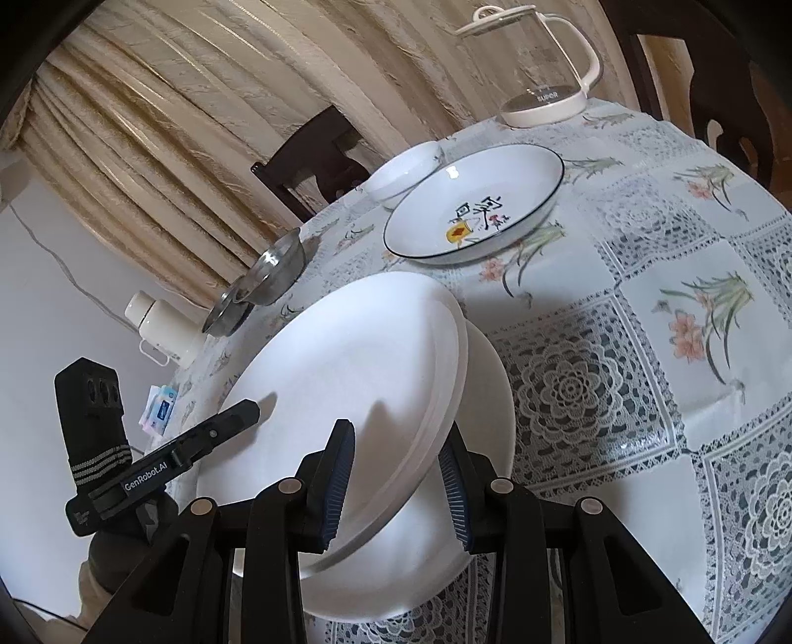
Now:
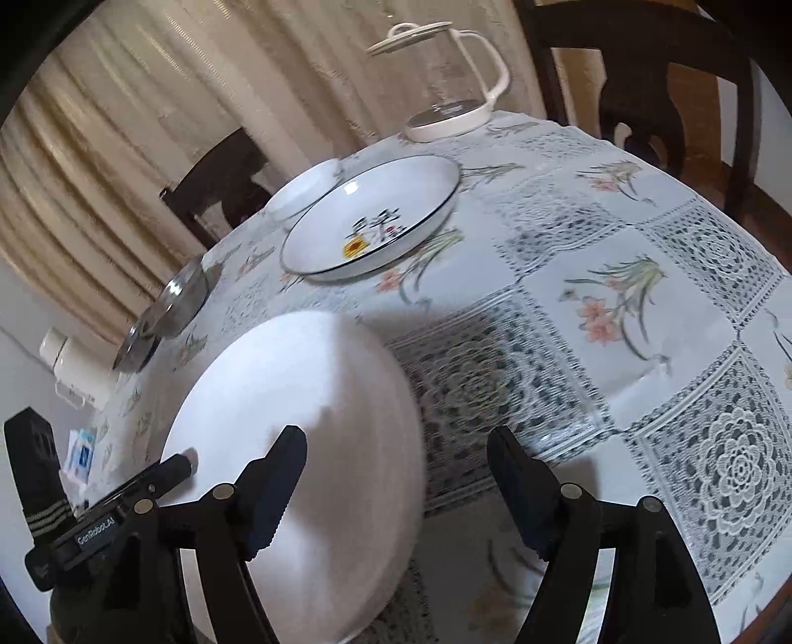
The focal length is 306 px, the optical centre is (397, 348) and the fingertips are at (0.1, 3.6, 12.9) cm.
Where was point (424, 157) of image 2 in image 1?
[525, 146]
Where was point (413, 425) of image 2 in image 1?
[506, 416]
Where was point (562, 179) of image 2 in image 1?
[659, 180]
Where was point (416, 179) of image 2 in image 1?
[518, 169]
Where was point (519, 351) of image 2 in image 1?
[612, 357]
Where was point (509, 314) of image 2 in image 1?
[606, 318]
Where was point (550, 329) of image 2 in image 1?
[642, 339]
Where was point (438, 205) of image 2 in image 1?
[543, 199]
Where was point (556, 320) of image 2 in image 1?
[648, 331]
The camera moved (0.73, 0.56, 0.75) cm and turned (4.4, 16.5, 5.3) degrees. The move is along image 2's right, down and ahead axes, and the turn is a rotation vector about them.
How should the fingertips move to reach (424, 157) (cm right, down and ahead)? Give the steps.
In image 1: (525, 146)
Lens distortion: too large to triangulate
Estimated depth ~ 25.4 cm
Right of the camera ~ 2.6 cm
Down from the camera ~ -18.5 cm
Offset = (right, down, depth) - fingertips = (2.6, -18.5, 25.4) - (0.1, 3.6, 12.9) = (2.5, -22.1, 12.5) cm
Between the fingers? no
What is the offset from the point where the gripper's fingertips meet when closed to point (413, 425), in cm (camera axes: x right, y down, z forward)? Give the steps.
In image 1: (506, 416)
Lens distortion: too large to triangulate
Estimated depth ~ 11.1 cm
Right of the camera = (x - centre x) * depth / focal length = (413 - 397) * 11.1 / 306 = 0.6 cm
Down from the camera = (y - centre y) * depth / focal length = (425 - 348) * 11.1 / 306 = 2.8 cm
Offset = (right, down, depth) - fingertips = (0.6, 2.8, 11.1) - (0.1, 3.6, 12.9) = (0.5, -0.8, -1.8) cm
Between the fingers? maybe
